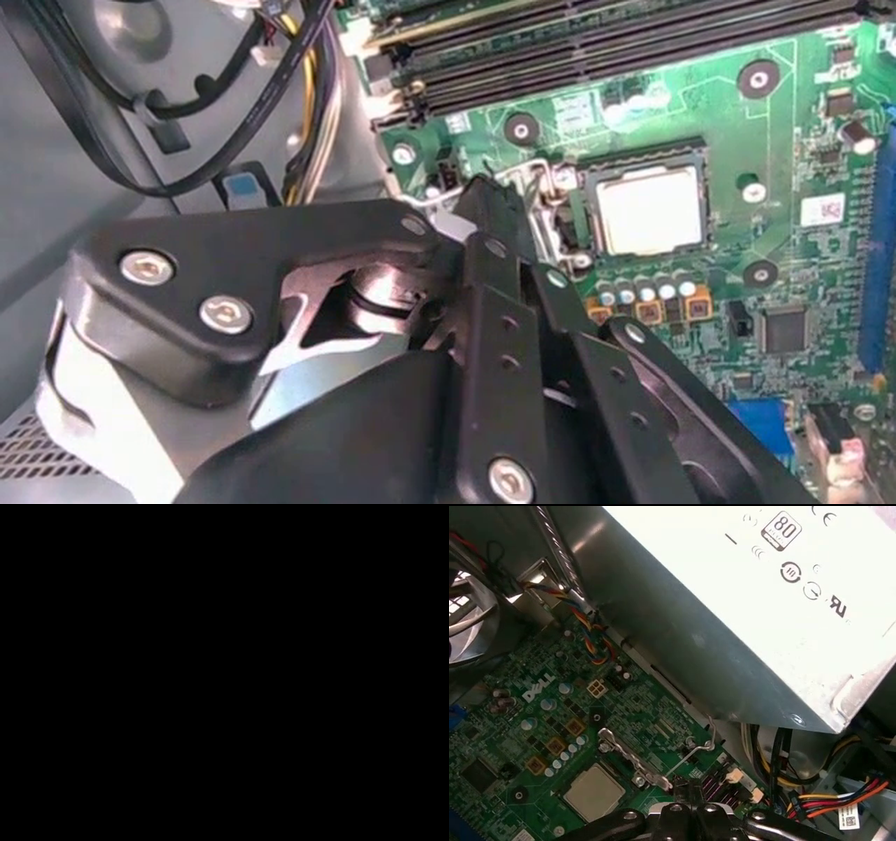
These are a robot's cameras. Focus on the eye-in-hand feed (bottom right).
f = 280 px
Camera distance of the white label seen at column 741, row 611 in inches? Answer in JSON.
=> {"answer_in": 3.1}
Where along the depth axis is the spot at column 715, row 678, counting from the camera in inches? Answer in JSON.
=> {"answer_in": 4.9}
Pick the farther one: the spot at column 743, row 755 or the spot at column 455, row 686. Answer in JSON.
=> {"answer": "spot at column 743, row 755"}
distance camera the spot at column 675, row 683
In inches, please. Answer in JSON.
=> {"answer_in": 8.7}
